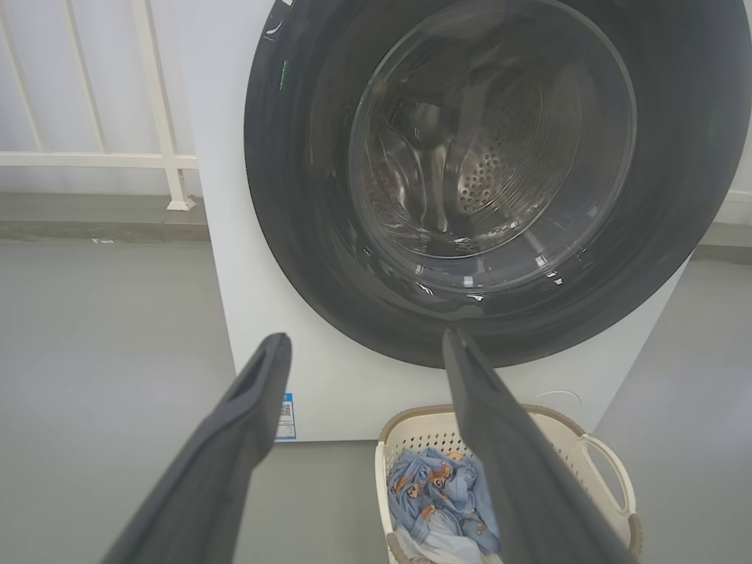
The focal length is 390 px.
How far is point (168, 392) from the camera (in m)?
0.675
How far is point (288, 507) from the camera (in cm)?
52.7
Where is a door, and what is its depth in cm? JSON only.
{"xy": [301, 236], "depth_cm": 38.3}
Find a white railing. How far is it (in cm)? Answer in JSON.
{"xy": [34, 159], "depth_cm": 101.2}
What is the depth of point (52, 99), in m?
0.942
